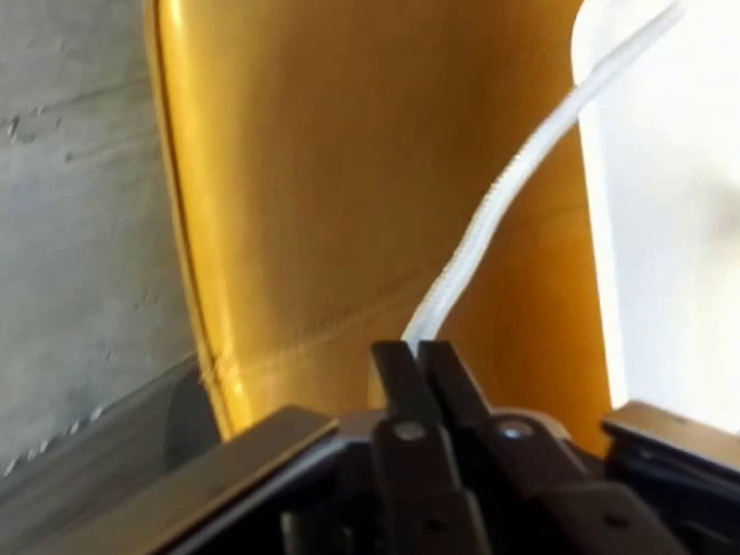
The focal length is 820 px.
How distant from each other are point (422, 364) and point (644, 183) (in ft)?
0.81

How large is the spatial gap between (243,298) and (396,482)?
237 mm

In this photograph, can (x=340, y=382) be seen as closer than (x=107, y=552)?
No

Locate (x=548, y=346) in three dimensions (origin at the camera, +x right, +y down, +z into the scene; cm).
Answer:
(9.8, 3.9, 46.7)

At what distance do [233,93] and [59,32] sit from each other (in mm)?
124

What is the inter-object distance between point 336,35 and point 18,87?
149 mm

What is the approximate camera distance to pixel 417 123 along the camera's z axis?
379 mm

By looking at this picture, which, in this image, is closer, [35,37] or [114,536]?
[114,536]

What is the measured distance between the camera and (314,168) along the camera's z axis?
0.34 meters

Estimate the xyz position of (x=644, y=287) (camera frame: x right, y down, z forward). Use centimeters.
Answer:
(12.0, 0.5, 37.8)

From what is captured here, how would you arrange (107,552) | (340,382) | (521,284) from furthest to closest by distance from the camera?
1. (521,284)
2. (340,382)
3. (107,552)

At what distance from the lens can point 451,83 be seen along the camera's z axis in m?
0.39

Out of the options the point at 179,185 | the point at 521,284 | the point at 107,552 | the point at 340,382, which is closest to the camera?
the point at 107,552

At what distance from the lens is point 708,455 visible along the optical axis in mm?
123

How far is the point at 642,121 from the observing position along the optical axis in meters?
0.37

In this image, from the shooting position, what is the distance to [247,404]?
1.137ft

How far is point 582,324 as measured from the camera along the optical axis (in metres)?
0.48

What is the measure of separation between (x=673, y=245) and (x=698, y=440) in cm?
29.4

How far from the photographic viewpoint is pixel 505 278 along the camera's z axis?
1.435 feet

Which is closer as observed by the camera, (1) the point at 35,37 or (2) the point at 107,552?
(2) the point at 107,552

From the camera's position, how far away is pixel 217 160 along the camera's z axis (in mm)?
318

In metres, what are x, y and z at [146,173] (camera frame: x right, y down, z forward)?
(-0.118, -0.055, 0.424)

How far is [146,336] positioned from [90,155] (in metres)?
0.10
